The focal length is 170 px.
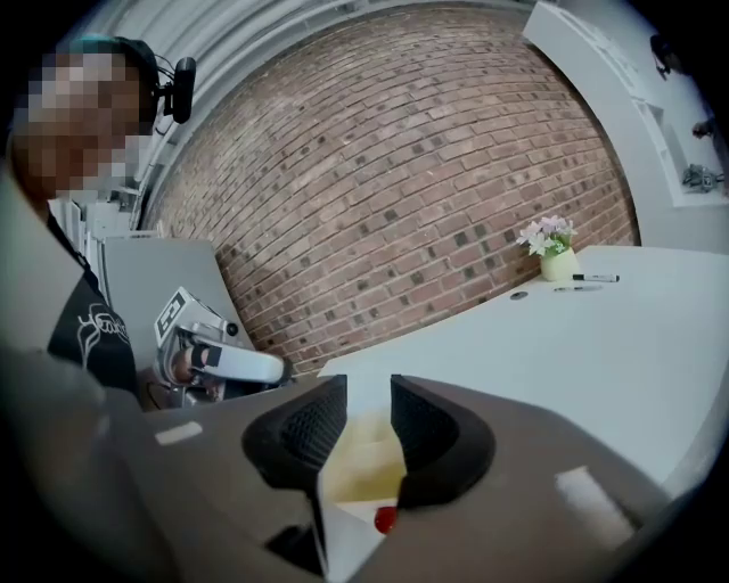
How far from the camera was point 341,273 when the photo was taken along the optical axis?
0.634 meters

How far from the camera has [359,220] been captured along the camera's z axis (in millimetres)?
582

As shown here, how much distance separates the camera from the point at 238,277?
0.742m

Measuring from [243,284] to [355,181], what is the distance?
0.692 metres

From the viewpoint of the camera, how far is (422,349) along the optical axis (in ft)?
1.544

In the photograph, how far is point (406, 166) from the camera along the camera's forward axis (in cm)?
51.5

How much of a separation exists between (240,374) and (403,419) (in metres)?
0.125

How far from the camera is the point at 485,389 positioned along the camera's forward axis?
240mm

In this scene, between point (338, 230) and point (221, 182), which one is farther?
point (221, 182)

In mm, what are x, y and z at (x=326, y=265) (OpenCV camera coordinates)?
(-143, -93, 639)

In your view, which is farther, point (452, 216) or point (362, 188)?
point (362, 188)

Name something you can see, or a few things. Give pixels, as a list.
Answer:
- red ball-ended pen (384,519)

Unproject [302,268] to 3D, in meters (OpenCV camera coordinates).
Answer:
(-0.245, -0.088, 0.661)

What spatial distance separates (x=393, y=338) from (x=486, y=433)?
0.592 metres

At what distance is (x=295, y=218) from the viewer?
62.8 centimetres

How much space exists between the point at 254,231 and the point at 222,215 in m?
0.268

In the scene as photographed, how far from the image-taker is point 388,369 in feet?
1.488

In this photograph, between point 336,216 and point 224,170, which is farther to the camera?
point 224,170
